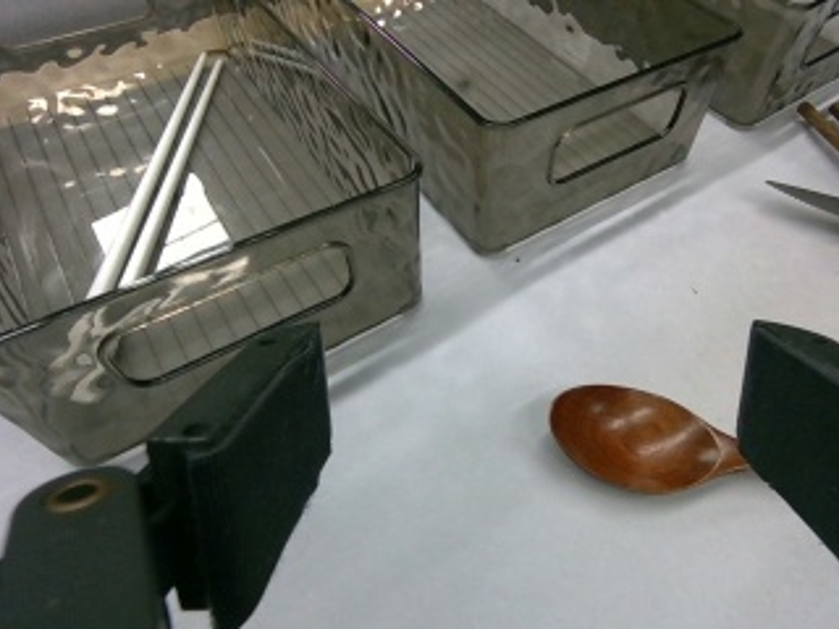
Hey, how wide's the brown wooden spoon at pixel (627, 433), in cm?
Answer: 3.6
How long is the brown wooden spoon at pixel (627, 433), measured along its longest visible side, in cm?
Answer: 7.4
If I drew a straight line from the thin white plastic chopstick at pixel (114, 263) to the brown wooden spoon at pixel (627, 433), how long would it be, in cm?
Answer: 23.4
Which is the far one, the thin white plastic chopstick at pixel (114, 263) or the brown wooden spoon at pixel (627, 433)?
Answer: thin white plastic chopstick
